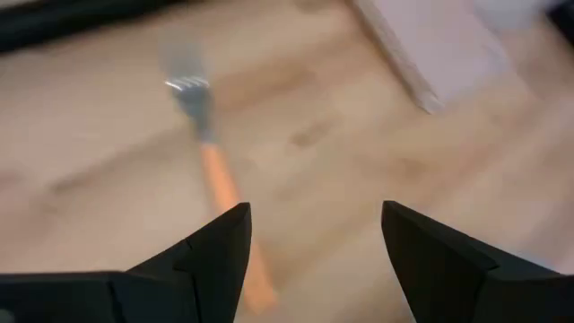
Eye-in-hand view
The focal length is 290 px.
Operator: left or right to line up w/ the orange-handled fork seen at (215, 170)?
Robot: left
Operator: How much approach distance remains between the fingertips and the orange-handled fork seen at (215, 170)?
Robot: 8 centimeters
